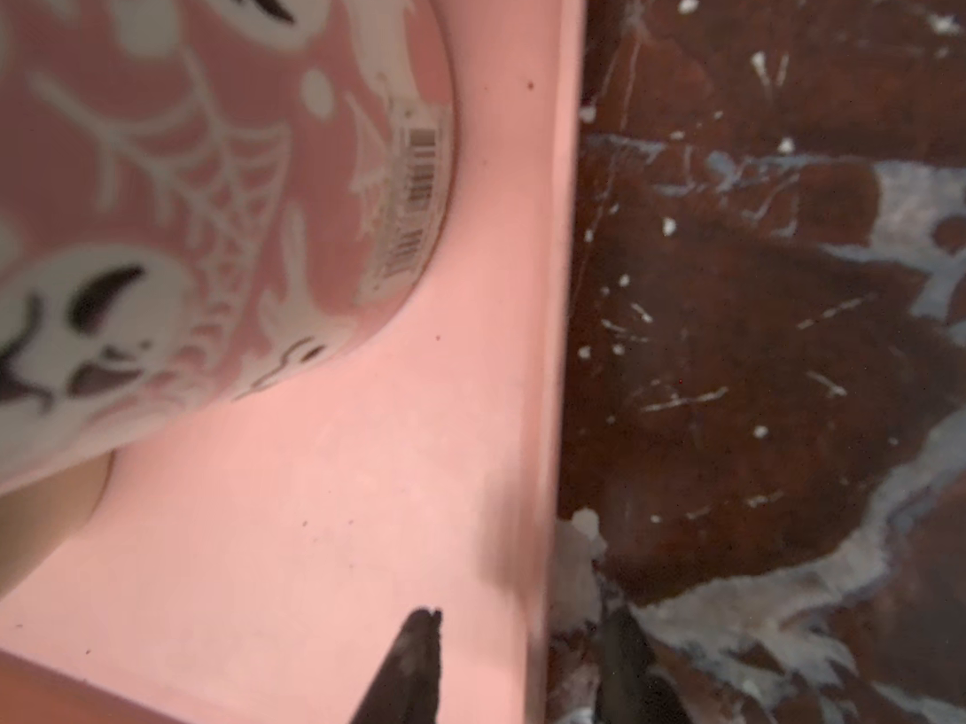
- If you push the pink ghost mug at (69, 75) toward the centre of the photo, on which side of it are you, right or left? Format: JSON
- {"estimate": "left"}
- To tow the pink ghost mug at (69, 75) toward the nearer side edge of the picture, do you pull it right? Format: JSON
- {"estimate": "no"}
